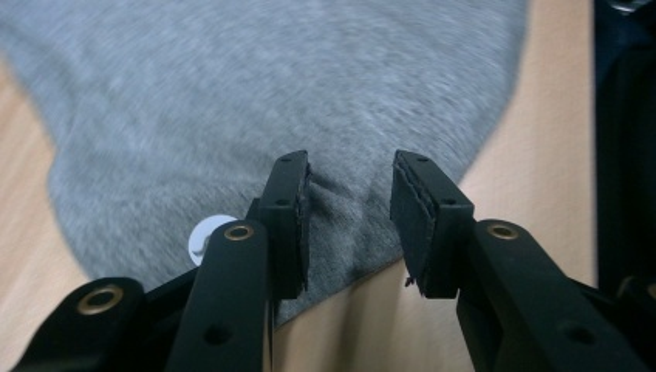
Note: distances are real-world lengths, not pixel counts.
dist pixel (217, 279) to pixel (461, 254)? 0.057 metres
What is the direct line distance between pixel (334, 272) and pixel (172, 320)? 0.086 metres
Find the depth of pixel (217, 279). 0.062 metres
